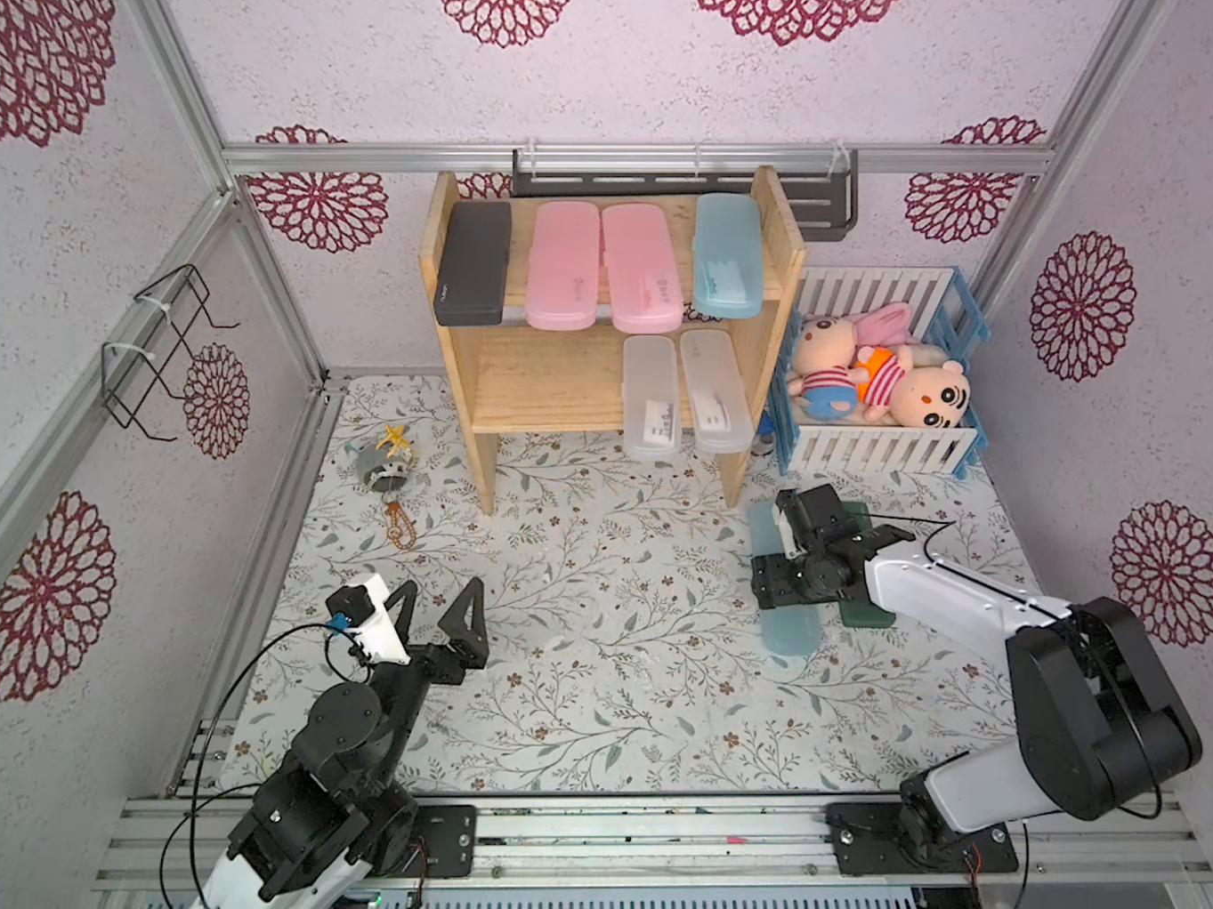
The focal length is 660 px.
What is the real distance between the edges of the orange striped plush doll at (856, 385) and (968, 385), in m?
0.160
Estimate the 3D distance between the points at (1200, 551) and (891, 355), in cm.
46.0
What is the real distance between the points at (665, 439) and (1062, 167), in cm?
70.2
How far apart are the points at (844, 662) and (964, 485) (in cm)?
39.4
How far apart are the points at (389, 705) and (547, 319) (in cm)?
40.3
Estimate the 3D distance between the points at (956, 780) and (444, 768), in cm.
56.1
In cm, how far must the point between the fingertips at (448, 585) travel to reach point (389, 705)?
14.6
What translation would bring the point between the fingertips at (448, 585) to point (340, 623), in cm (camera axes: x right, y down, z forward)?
-6.9, 0.4, -12.9
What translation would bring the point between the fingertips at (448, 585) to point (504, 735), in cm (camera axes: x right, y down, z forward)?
4.5, 21.3, 10.6
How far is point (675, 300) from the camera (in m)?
0.680
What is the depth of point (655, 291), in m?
0.690
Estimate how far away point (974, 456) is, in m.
1.058
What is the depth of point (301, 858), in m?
0.534
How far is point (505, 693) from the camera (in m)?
0.866
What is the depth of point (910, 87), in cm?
90.0
